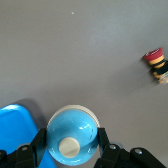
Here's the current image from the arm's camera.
- How far off is the glossy pale-blue domed bell near (72, 140) from pixel (138, 17)? Reply in plain English.
- 31 cm
- From the camera, how far is the glossy pale-blue domed bell near (72, 140)? Reply in plain English.
- The glossy pale-blue domed bell near (72, 140) sits about 12 cm away.
- Now find how far pixel (118, 18) is from pixel (98, 34). Reply in plain English.
- The distance is about 6 cm.
- In this photo, does pixel (152, 146) lie less than 80 cm from the point the shot was taken from?
- Yes
